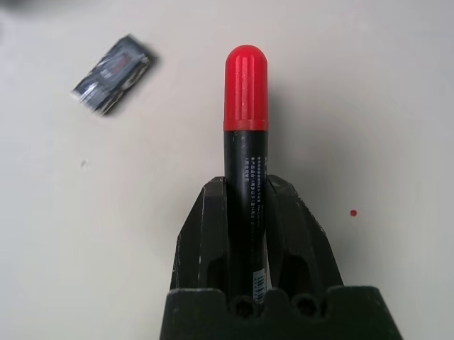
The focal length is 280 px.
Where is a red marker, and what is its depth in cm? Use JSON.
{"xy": [245, 120], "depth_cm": 10.8}
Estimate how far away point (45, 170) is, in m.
0.152
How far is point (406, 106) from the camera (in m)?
0.164
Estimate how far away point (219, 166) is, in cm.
16.2
